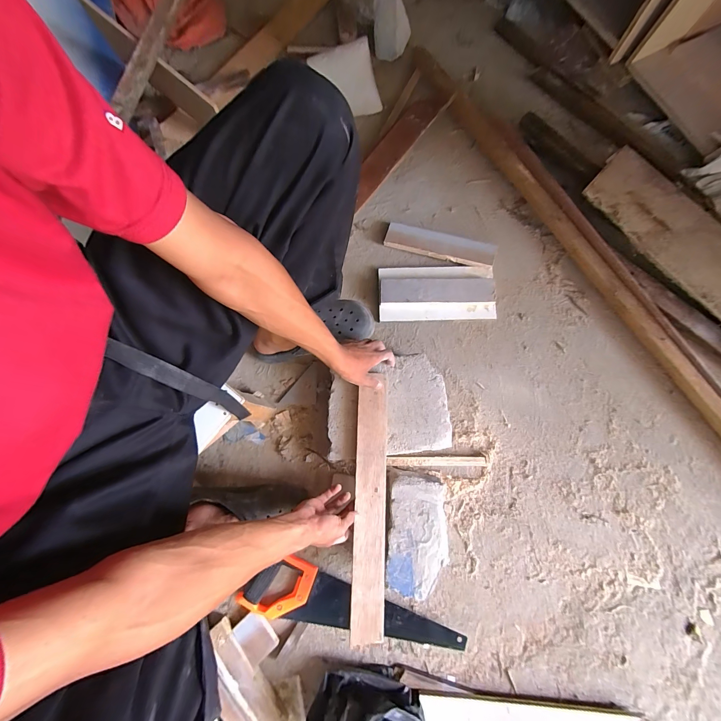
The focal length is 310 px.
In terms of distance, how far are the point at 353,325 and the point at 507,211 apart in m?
0.513

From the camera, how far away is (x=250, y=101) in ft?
0.899

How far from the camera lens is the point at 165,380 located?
374 millimetres

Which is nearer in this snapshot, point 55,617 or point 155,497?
point 55,617

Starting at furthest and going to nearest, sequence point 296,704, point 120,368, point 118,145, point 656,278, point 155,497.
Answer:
point 656,278
point 296,704
point 155,497
point 120,368
point 118,145

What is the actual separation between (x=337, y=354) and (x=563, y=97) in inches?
38.35

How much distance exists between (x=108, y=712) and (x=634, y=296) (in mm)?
1008

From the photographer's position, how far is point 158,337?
0.371 m

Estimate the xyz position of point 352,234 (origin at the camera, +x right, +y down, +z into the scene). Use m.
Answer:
(-0.021, -0.324, 0.787)

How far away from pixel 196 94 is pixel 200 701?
3.479 feet

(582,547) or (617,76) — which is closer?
(582,547)

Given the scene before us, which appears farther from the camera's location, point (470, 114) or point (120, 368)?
point (470, 114)

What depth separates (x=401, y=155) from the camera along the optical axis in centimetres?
80.3

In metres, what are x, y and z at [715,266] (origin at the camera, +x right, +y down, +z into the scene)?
(0.777, -0.205, 0.672)

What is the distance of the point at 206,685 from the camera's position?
354 mm

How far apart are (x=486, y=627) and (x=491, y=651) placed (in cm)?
4.2

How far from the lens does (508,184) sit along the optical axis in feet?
2.608

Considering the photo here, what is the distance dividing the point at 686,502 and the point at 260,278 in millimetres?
913

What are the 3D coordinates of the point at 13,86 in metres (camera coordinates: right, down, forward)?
(-0.177, -0.139, 0.156)

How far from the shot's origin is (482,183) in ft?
2.639

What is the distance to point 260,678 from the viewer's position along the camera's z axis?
588 millimetres

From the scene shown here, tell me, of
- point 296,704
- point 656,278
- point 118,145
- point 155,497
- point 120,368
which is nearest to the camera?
point 118,145

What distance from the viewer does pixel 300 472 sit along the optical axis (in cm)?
67.0
